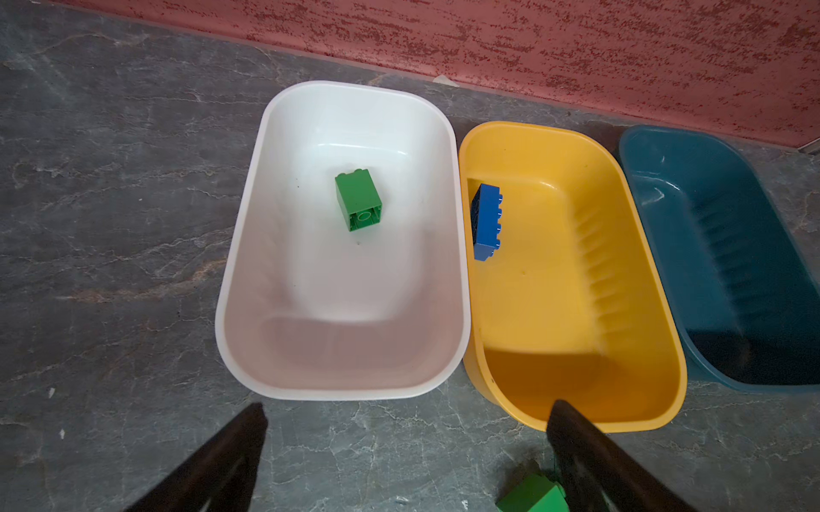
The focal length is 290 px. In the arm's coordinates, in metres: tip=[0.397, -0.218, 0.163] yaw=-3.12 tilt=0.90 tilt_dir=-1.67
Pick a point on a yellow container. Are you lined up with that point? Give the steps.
Yellow container: at (573, 336)
Where the gripper would land, going straight down: (374, 406)
Gap right in the image ≈ 0.185 m
Gap up in the image ≈ 0.053 m
Image right, in the arm's axes = (cos(yaw), sin(yaw)) = (cos(-3.12), sin(-3.12)) = (-1.000, -0.022)
Image up, in the arm's axes = (-sin(yaw), cos(yaw)) = (0.022, -1.000)
Move = gap right × image right + gap up × image up = 0.185 × (-1.000, -0.022) + 0.053 × (0.022, -1.000) = (-0.184, -0.057) m
New position = tip + move = (0.397, -0.218) + (-0.184, -0.057) = (0.213, -0.275) m
Length of the move = √((-0.184)² + (-0.057)²) = 0.193 m
Lined up (within 0.02 m)? 0.193 ≥ 0.02, so no
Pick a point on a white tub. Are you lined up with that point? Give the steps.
White tub: at (343, 310)
Where the gripper would land, going straight down: (374, 406)
Gap right in the image ≈ -0.030 m
Gap up in the image ≈ 0.071 m
Image right, in the arm's axes = (cos(yaw), sin(yaw)) = (cos(-3.12), sin(-3.12)) = (-1.000, -0.022)
Image up, in the arm's axes = (-sin(yaw), cos(yaw)) = (0.022, -1.000)
Move = gap right × image right + gap up × image up = -0.030 × (-1.000, -0.022) + 0.071 × (0.022, -1.000) = (0.032, -0.070) m
New position = tip + move = (0.397, -0.218) + (0.032, -0.070) = (0.429, -0.288) m
Length of the move = √(0.032² + (-0.070)²) = 0.077 m
Lined up (within 0.02 m)? 0.077 ≥ 0.02, so no
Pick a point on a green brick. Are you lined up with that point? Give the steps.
Green brick: at (357, 194)
Where the gripper would land, going straight down: (374, 406)
Gap right in the image ≈ -0.025 m
Gap up in the image ≈ 0.160 m
Image right, in the arm's axes = (cos(yaw), sin(yaw)) = (cos(-3.12), sin(-3.12)) = (-1.000, -0.022)
Image up, in the arm's axes = (-sin(yaw), cos(yaw)) = (0.022, -1.000)
Move = gap right × image right + gap up × image up = -0.025 × (-1.000, -0.022) + 0.160 × (0.022, -1.000) = (0.029, -0.159) m
New position = tip + move = (0.397, -0.218) + (0.029, -0.159) = (0.426, -0.377) m
Length of the move = √(0.029² + (-0.159)²) = 0.162 m
Lined up (within 0.02 m)? 0.162 ≥ 0.02, so no
